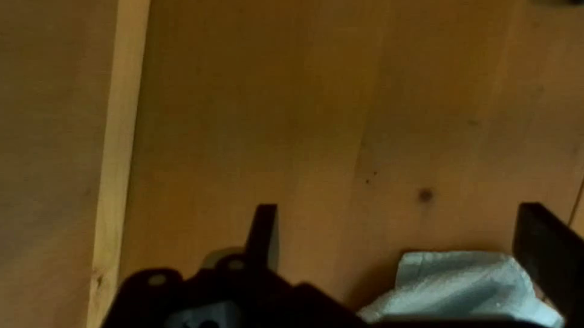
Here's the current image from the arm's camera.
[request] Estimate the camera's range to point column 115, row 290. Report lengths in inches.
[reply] 12.7 inches, roughly.
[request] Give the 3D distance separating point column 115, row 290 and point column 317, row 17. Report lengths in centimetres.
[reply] About 23.5 centimetres apart.
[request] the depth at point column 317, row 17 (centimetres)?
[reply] 28.3 centimetres, roughly.
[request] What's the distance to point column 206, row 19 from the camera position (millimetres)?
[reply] Looks like 287 millimetres.
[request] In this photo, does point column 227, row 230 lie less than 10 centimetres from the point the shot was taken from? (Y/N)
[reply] N.
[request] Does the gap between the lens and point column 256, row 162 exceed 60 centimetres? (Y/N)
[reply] N.
